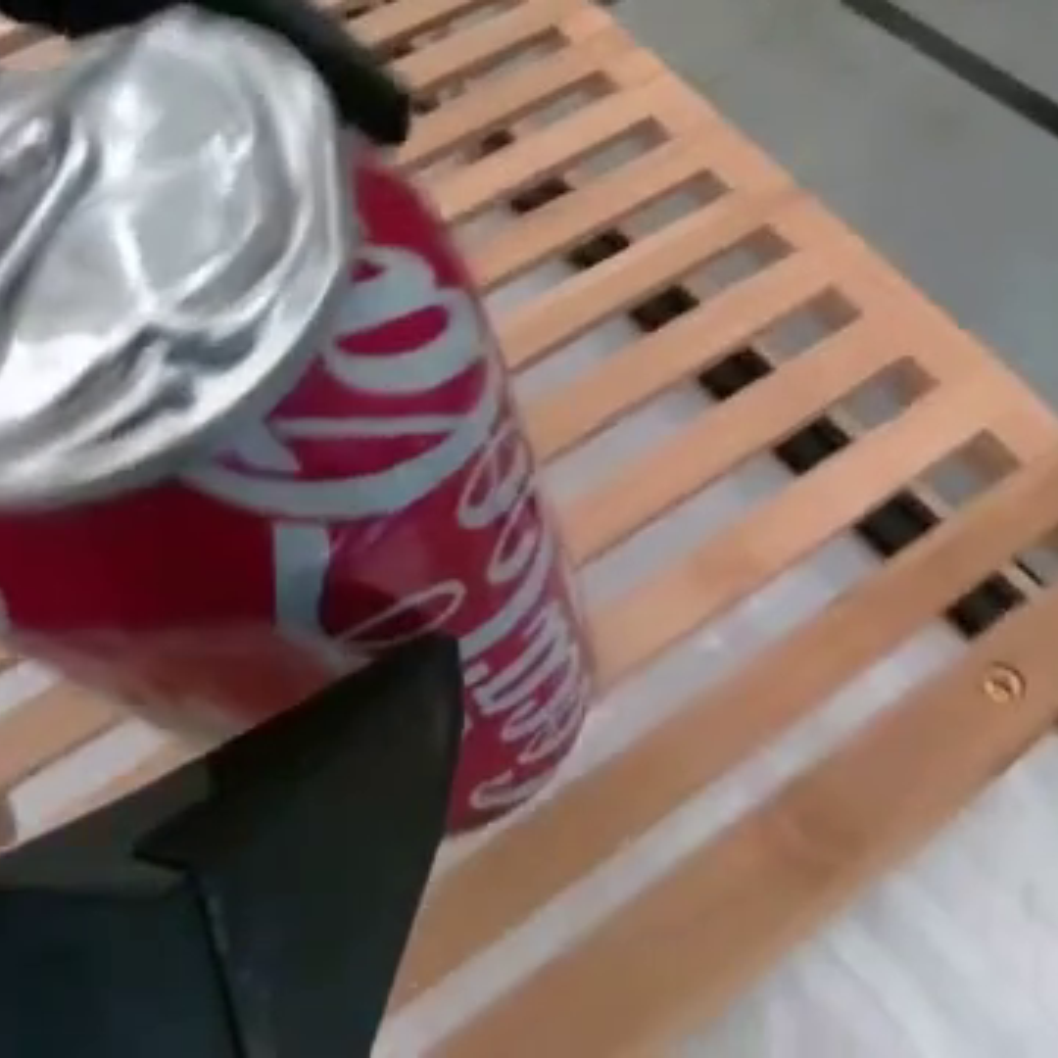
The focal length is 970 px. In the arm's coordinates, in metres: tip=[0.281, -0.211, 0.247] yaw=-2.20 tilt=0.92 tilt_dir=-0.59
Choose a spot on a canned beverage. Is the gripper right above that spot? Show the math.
Canned beverage: pixel (136, 351)
Spot straight below the gripper: (753, 866)
Error right in the picture ≈ -0.050 m
Error up in the picture ≈ 0.009 m
Picture right, in the arm's axes = (cos(yaw), sin(yaw)) = (cos(-2.20), sin(-2.20)) = (-0.589, -0.808)
Picture up, in the arm's axes = (-sin(yaw), cos(yaw)) = (0.808, -0.589)
Move = error right * picture right + error up * picture up = -0.050 * (-0.589, -0.808) + 0.009 * (0.808, -0.589) = (0.037, 0.035) m
New position = tip + move = (0.281, -0.211) + (0.037, 0.035) = (0.318, -0.176) m
Distance to move = sqrt(0.037^2 + 0.035^2) = 0.051 m
Lined up (within 0.02 m)? 0.051 >= 0.02, so no
